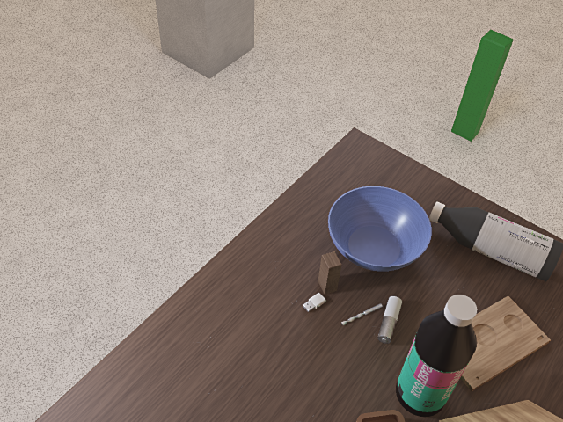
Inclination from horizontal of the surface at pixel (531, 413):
47 deg
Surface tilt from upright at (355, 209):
36 deg
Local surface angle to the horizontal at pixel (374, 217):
46 deg
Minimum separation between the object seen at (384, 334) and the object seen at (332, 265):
71 mm
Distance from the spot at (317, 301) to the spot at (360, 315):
61 mm
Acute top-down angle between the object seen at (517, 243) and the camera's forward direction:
63 deg
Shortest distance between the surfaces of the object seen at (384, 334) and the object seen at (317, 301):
80 mm
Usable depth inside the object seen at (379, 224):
51 mm
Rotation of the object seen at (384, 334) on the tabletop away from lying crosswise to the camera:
70 deg
